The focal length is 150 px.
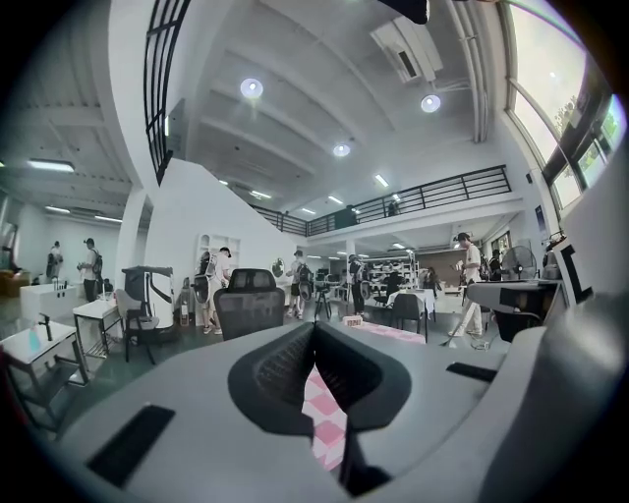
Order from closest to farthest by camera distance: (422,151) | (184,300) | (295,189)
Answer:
(184,300) → (422,151) → (295,189)

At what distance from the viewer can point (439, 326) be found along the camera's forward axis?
262.8 centimetres

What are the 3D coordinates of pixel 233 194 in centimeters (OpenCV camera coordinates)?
(-219.0, -149.0, 377.5)

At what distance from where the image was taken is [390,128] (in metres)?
4.46

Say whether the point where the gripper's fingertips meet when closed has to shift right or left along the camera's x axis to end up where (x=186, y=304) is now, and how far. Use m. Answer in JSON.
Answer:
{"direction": "left", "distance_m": 2.554}

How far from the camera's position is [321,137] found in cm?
541.9

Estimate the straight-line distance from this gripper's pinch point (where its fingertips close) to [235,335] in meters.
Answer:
1.11

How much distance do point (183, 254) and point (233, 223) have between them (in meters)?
1.48

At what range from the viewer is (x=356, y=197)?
356.67 inches

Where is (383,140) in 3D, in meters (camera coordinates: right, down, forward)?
(3.005, -4.442, 5.104)

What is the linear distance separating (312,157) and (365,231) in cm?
438.9

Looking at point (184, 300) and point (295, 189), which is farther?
point (295, 189)

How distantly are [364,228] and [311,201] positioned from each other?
4760 millimetres

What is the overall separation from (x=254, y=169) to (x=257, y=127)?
100.57 inches

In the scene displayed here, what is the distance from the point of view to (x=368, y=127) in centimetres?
465.7

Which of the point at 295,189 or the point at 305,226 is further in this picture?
the point at 295,189

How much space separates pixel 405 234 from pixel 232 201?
5.86m

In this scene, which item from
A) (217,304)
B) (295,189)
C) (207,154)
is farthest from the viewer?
(295,189)

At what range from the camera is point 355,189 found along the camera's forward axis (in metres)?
8.13

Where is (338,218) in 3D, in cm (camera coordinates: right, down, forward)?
(121.0, -129.6, 661.6)

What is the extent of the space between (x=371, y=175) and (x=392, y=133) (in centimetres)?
231.9

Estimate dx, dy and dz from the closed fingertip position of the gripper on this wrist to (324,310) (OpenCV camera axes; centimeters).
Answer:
(40.5, 197.5, 439.6)

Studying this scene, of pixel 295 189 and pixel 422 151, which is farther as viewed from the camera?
pixel 295 189

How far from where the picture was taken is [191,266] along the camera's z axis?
2.90 metres

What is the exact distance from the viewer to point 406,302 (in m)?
2.08

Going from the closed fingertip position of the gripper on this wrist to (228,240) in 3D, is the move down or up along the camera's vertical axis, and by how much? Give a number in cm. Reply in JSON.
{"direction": "up", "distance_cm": 23.1}

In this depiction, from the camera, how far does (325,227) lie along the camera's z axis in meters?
7.17
